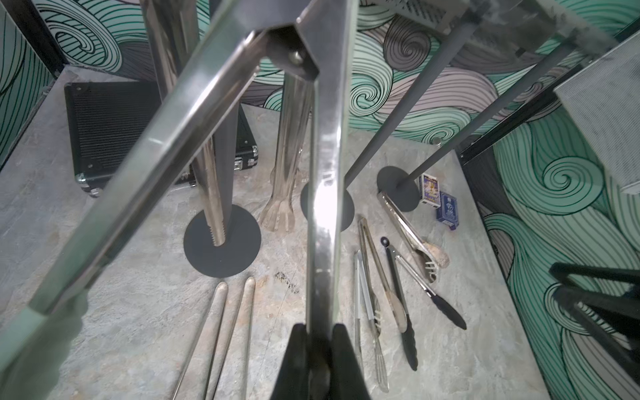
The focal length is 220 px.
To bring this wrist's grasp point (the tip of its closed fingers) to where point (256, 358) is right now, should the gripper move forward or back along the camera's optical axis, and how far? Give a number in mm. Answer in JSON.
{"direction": "forward", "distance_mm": 286}

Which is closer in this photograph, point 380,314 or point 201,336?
point 201,336

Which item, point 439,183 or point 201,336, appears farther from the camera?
point 439,183

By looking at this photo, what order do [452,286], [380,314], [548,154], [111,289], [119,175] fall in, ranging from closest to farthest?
[119,175] < [111,289] < [380,314] < [452,286] < [548,154]

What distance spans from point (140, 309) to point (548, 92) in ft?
3.536

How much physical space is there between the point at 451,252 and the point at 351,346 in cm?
65.3

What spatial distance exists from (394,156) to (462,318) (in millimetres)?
457

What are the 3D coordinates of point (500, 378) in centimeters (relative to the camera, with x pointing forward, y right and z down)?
(51.0, 42.3, 37.2)

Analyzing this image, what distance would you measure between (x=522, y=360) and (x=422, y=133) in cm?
64.5

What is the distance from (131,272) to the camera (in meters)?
0.378

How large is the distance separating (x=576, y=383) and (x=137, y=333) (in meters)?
0.959

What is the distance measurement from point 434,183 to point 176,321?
73.7cm

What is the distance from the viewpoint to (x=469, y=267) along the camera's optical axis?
617mm

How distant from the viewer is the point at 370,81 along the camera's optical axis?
607 millimetres

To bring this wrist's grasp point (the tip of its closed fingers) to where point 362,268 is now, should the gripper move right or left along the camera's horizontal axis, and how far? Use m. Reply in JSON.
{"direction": "right", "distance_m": 0.106}

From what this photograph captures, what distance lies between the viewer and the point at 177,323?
369mm

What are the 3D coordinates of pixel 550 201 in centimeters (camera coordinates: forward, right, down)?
(61.7, 64.7, -0.7)

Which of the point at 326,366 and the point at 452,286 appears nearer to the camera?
the point at 326,366

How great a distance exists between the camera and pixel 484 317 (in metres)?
0.564

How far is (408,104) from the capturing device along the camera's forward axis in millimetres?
305

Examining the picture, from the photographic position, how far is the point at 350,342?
0.080 meters

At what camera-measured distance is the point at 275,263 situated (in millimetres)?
456

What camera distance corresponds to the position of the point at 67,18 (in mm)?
443

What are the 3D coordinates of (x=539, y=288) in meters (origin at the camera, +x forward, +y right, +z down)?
(0.625, 0.625, 0.222)

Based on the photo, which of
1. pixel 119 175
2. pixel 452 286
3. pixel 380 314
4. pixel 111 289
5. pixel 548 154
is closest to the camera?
pixel 119 175

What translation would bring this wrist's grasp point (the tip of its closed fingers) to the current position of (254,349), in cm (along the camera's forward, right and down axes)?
(29.0, -10.5, 18.4)

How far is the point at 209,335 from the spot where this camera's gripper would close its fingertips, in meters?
0.365
